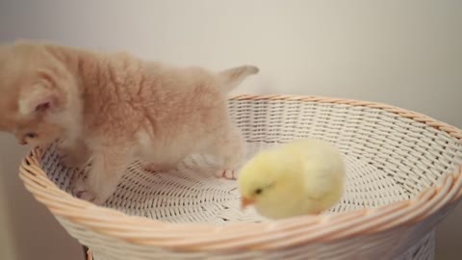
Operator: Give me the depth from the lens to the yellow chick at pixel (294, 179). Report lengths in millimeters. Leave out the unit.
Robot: 403
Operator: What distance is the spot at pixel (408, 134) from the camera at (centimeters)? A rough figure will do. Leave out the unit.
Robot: 57
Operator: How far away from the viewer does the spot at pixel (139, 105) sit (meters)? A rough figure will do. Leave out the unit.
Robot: 0.50
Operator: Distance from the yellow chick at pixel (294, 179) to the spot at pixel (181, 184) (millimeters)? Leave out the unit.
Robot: 206
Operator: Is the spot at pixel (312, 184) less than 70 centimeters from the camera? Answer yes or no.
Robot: Yes
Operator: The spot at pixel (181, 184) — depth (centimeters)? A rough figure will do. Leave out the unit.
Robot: 58
